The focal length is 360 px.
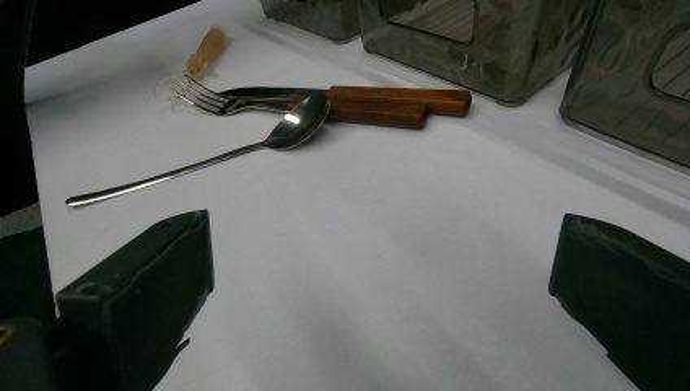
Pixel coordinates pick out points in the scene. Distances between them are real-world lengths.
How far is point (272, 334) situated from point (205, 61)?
28.4cm

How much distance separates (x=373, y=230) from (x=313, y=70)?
17.8 centimetres

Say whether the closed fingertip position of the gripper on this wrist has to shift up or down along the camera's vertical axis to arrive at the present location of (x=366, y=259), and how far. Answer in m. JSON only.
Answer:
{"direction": "down", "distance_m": 0.023}

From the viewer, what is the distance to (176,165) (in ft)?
0.789

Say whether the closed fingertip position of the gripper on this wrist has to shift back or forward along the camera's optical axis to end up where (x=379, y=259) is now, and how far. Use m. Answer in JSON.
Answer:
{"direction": "forward", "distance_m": 0.047}

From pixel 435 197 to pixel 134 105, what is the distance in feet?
0.937

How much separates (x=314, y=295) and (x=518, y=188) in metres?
0.110

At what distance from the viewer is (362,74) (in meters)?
0.276

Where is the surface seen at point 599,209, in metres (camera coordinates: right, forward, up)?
(0.113, 0.156, -0.006)

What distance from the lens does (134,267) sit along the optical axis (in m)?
0.061

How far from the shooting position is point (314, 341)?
5.50 inches

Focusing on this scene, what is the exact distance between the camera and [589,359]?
11.8 cm

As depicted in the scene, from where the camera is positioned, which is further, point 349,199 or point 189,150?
point 189,150

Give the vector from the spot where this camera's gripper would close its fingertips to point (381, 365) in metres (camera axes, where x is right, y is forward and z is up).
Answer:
(0.005, 0.016, -0.056)

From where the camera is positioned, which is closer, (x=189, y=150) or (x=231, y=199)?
(x=231, y=199)

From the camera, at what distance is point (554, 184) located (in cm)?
17.0

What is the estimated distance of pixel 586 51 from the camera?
16.8 centimetres

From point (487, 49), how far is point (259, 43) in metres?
0.240

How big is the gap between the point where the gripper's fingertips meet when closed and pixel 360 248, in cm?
5.6

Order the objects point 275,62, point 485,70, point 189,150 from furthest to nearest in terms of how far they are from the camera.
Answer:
point 275,62 → point 189,150 → point 485,70

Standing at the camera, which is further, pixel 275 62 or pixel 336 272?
pixel 275 62

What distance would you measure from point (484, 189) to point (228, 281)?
5.18 inches

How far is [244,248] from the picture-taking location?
0.179 meters

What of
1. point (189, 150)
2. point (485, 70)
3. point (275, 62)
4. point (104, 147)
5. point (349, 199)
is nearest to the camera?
point (349, 199)

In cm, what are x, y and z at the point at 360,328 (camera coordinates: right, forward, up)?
(0.6, 14.0, -5.2)

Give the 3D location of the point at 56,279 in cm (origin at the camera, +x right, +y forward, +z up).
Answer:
(-15.5, 18.9, -4.5)

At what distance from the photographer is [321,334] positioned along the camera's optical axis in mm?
141
